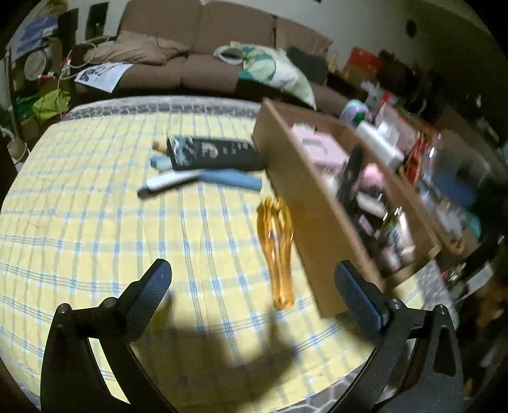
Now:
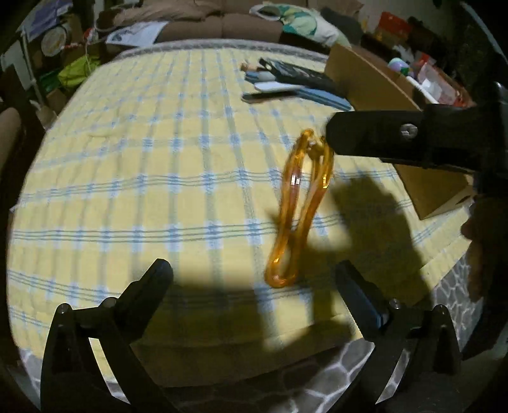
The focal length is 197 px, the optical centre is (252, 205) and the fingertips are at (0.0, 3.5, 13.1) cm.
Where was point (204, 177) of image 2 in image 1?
[91, 284]
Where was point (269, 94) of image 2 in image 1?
[161, 189]
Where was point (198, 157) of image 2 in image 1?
[89, 264]
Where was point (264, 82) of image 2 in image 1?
[161, 172]
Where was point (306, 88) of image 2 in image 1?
[211, 170]
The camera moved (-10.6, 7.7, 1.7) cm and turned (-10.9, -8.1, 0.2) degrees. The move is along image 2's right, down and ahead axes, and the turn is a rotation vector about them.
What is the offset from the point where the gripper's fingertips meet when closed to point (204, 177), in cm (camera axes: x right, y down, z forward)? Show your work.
Match in image 1: (91, 284)
Lens distortion: too large to triangulate
Estimated depth ~ 15.8 cm
Right of the camera = (x - centre x) * depth / focal length = (204 - 252) * 15.8 / 197 = -3.8 cm
Down from the camera = (y - centre y) * depth / focal length = (177 - 205) * 15.8 / 197 = -2.2 cm
Offset = (right, down, depth) - fingertips = (-3.8, -2.2, 15.8) - (0.0, 3.5, 13.1) = (-3.8, -5.7, 2.7) cm
Is that point where the fingertips would close? no
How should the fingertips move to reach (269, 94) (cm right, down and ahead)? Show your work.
Match in image 1: (161, 189)
Lens distortion: too large to triangulate
Estimated depth ~ 23.8 cm
Right of the camera ~ 2.3 cm
Down from the camera ~ -15.2 cm
Offset = (right, down, depth) - fingertips = (2.3, -15.2, 23.8) - (0.0, 3.5, 13.1) = (2.3, -18.7, 10.7) cm
Is that point where the fingertips would close? no
